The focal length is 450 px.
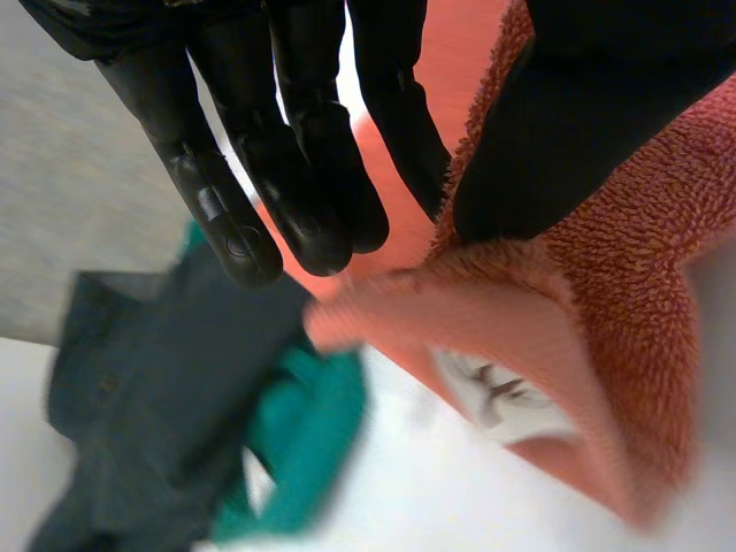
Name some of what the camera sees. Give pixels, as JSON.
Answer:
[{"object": "white label", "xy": [500, 397]}, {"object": "orange towel", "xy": [621, 299]}]

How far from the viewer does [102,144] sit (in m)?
0.596

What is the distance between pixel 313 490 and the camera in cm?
22.5

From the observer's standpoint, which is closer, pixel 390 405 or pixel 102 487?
pixel 390 405

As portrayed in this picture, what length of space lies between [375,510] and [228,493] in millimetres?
103

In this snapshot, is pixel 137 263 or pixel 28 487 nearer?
pixel 28 487

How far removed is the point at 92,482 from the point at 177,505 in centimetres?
6.8

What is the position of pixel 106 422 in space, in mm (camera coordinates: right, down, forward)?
(-156, 85, 266)

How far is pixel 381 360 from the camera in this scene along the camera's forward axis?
0.802 ft

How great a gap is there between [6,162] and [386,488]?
61.9cm

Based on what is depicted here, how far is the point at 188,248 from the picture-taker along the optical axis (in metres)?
0.448

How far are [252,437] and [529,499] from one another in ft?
0.521

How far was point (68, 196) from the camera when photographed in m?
0.596

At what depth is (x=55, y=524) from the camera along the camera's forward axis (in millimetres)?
299

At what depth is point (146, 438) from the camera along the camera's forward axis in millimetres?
246

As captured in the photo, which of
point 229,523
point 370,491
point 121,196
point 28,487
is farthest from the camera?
point 121,196

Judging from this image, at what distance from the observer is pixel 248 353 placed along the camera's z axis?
0.247m

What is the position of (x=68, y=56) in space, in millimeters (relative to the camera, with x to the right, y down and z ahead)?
(-370, -275, 551)
